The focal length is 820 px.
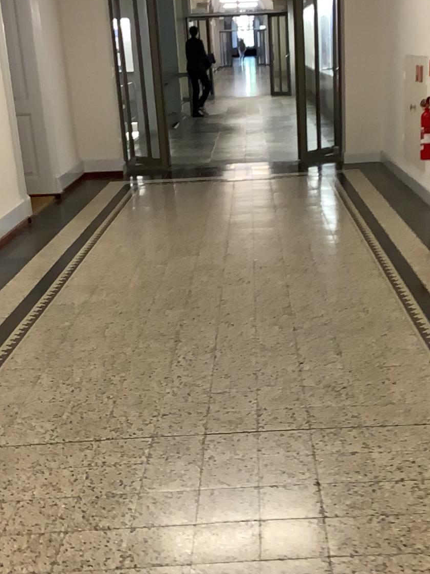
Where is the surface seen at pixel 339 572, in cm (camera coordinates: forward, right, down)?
(226, 35, 79)

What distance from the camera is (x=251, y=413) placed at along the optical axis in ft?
10.7

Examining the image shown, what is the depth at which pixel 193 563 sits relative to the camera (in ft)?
7.70

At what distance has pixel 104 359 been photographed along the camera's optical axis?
13.0ft

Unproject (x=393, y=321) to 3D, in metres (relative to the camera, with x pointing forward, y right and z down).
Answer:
(4.22, 0.93, 0.18)

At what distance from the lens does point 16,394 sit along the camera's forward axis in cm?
363

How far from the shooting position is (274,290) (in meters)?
4.85

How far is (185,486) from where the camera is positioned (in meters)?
2.76

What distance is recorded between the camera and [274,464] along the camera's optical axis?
2868 mm

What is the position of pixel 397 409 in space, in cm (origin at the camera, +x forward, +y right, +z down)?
(322, 73, 49)

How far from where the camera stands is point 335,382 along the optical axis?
11.6 ft

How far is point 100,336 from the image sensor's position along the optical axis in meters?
4.27
